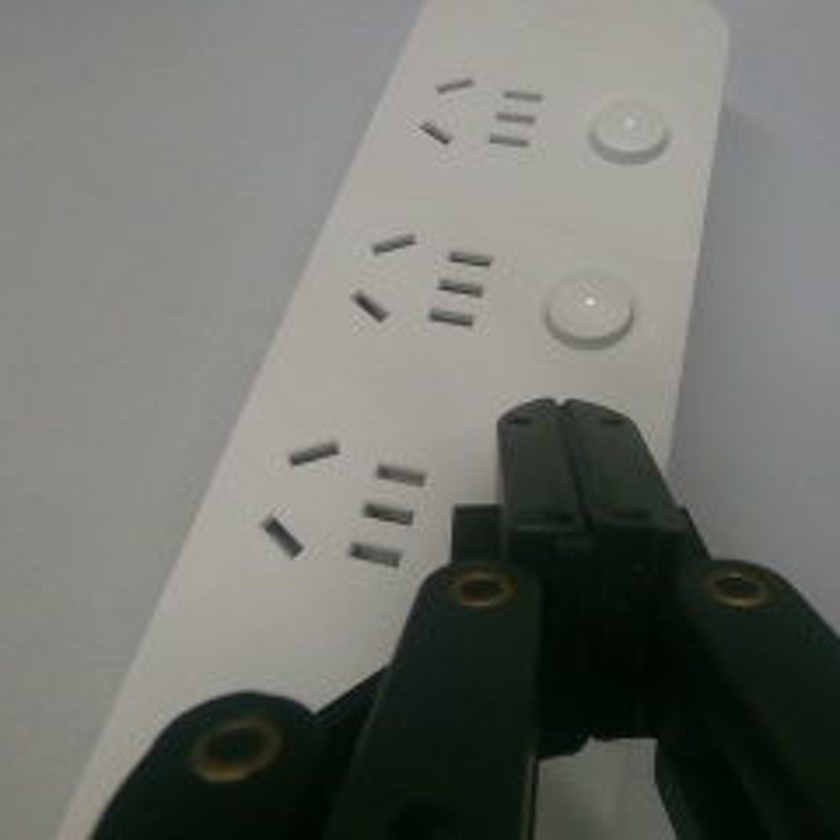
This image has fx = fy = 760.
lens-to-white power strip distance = 14 cm
